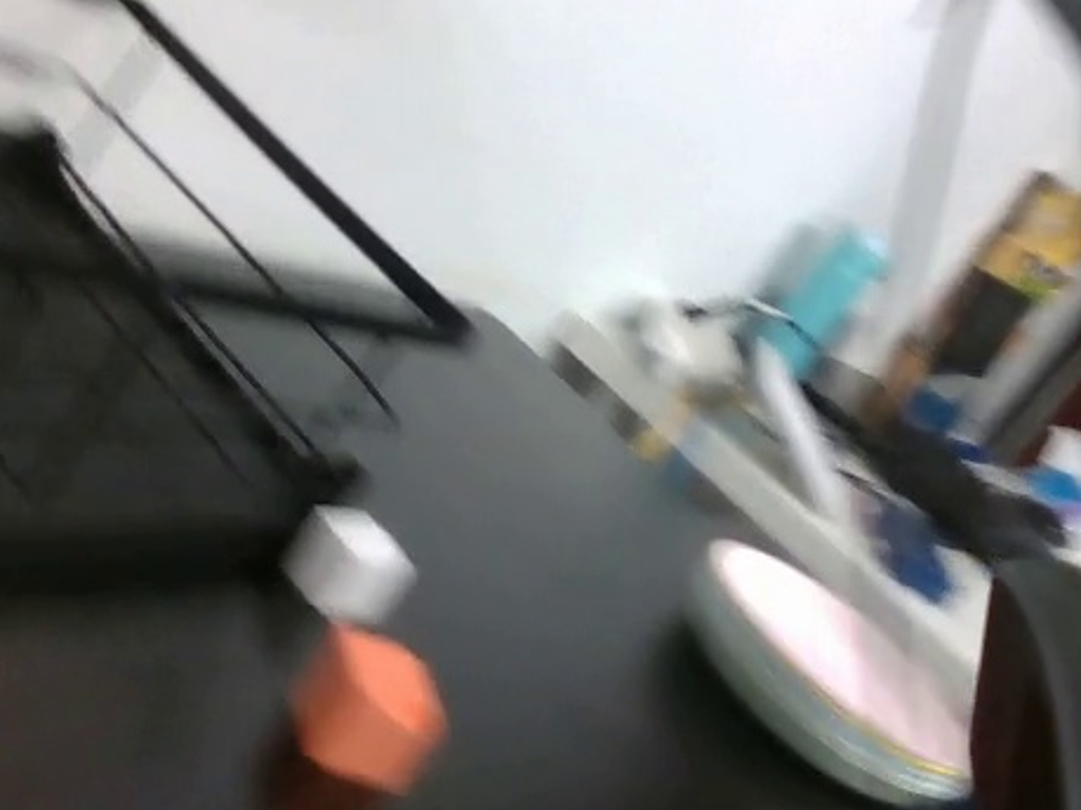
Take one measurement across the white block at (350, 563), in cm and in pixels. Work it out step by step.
Real size ≈ 4.7 cm
Edge pixels: (311, 603), (384, 530)
Size in the image = √((384 - 311)² + (603 - 530)²) = 103 px
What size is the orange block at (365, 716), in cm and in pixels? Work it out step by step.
Real size ≈ 5.6 cm
Edge pixels: (329, 773), (408, 650)
Size in the image = √((408 - 329)² + (773 - 650)²) = 146 px
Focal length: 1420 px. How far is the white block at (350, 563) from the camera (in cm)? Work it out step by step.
Distance from the camera = focal length × real size / size in the image = 1420 × 4.7 / 103 = 64.8 cm
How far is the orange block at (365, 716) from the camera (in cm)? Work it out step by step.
Distance from the camera = focal length × real size / size in the image = 1420 × 5.6 / 146 = 54.5 cm
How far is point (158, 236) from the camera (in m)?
0.93
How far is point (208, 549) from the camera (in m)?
0.62
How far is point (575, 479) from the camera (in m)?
1.01
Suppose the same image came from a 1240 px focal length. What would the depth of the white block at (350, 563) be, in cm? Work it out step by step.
Distance from the camera = focal length × real size / size in the image = 1240 × 4.7 / 103 = 56.6 cm
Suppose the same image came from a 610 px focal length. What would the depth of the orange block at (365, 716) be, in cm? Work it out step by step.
Distance from the camera = focal length × real size / size in the image = 610 × 5.6 / 146 = 23.4 cm
